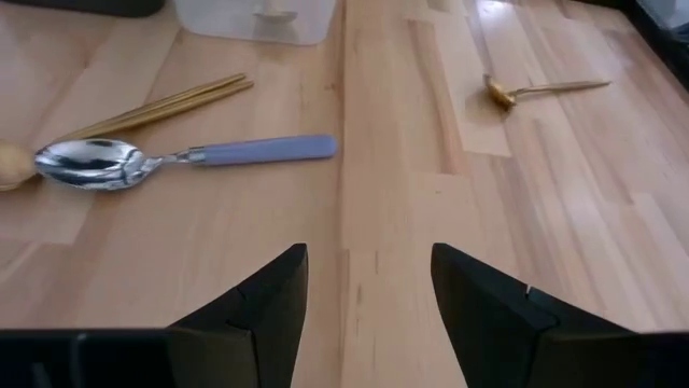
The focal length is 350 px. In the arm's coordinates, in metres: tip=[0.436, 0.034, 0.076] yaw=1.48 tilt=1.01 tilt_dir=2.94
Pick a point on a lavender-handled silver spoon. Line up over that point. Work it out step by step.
Lavender-handled silver spoon: at (92, 163)
Spot straight below the gripper: (332, 329)
Gap right in the picture ≈ -0.138 m
Gap up in the picture ≈ 0.075 m
Picture right, in the arm's axes = (cos(yaw), sin(yaw)) = (cos(1.48), sin(1.48)) = (0.091, 0.996)
Picture up, in the arm's axes = (-sin(yaw), cos(yaw)) = (-0.996, 0.091)
Move = gap right × picture right + gap up × picture up = -0.138 × (0.091, 0.996) + 0.075 × (-0.996, 0.091) = (-0.087, -0.131) m
Target = tip + move = (0.436, 0.034) + (-0.087, -0.131) = (0.349, -0.097) m
Length of the move = √((-0.087)² + (-0.131)²) = 0.157 m
Already lined up (within 0.02 m)? 0.157 ≥ 0.02, so no
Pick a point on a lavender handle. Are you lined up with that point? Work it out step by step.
Lavender handle: at (312, 146)
Spot straight below the gripper: (332, 329)
Gap right in the picture ≈ -0.018 m
Gap up in the picture ≈ 0.115 m
Picture right, in the arm's axes = (cos(yaw), sin(yaw)) = (cos(1.48), sin(1.48)) = (0.091, 0.996)
Picture up, in the arm's axes = (-sin(yaw), cos(yaw)) = (-0.996, 0.091)
Move = gap right × picture right + gap up × picture up = -0.018 × (0.091, 0.996) + 0.115 × (-0.996, 0.091) = (-0.116, -0.007) m
Target = tip + move = (0.436, 0.034) + (-0.116, -0.007) = (0.320, 0.027) m
Length of the move = √((-0.116)² + (-0.007)²) = 0.116 m
Lined up (within 0.02 m)? 0.116 ≥ 0.02, so no
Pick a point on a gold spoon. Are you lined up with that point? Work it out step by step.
Gold spoon: at (503, 97)
Spot straight below the gripper: (332, 329)
Gap right in the picture ≈ 0.139 m
Gap up in the picture ≈ 0.193 m
Picture right, in the arm's axes = (cos(yaw), sin(yaw)) = (cos(1.48), sin(1.48)) = (0.091, 0.996)
Picture up, in the arm's axes = (-sin(yaw), cos(yaw)) = (-0.996, 0.091)
Move = gap right × picture right + gap up × picture up = 0.139 × (0.091, 0.996) + 0.193 × (-0.996, 0.091) = (-0.180, 0.156) m
Target = tip + move = (0.436, 0.034) + (-0.180, 0.156) = (0.256, 0.190) m
Length of the move = √((-0.180)² + 0.156²) = 0.238 m
Lined up (within 0.02 m)? 0.238 ≥ 0.02, so no
